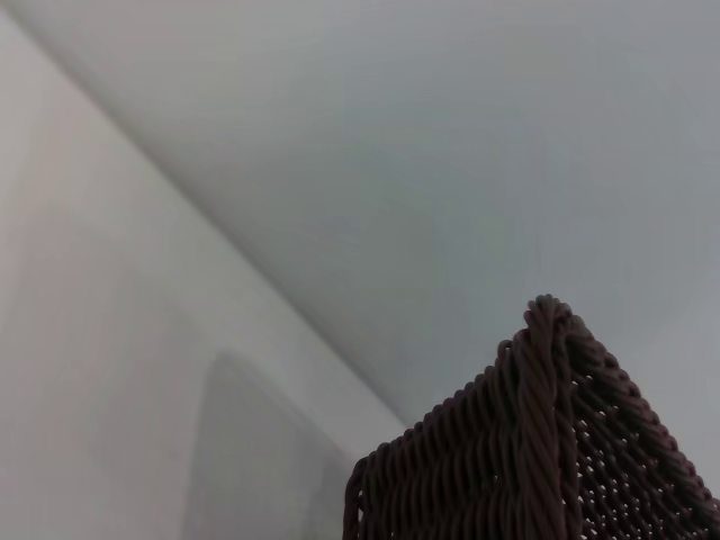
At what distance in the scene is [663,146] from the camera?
0.398m

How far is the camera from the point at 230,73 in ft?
1.169

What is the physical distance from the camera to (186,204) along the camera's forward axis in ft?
1.249

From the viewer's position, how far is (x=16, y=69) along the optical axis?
297 mm

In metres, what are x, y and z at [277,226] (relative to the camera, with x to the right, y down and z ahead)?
(-0.046, -0.028, 0.416)

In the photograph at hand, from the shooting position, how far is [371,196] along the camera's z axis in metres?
0.411

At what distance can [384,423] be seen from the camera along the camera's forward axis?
0.493 meters

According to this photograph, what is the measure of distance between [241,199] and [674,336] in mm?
326

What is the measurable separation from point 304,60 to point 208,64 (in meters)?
0.049

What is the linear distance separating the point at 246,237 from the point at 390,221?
89 mm

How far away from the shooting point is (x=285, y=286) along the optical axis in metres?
0.441

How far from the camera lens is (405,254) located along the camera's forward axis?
1.442 ft

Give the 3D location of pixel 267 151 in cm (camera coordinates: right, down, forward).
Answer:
(-4.8, -6.9, 38.6)

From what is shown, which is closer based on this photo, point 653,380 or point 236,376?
point 236,376

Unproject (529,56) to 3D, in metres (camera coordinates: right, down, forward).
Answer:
(0.093, -0.114, 0.362)

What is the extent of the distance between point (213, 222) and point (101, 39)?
11.2 cm

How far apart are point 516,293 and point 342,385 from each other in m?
0.134

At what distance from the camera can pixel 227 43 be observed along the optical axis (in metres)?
0.347

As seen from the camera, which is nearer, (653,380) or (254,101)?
(254,101)

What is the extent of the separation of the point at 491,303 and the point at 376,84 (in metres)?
0.179

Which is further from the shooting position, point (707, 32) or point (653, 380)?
point (653, 380)
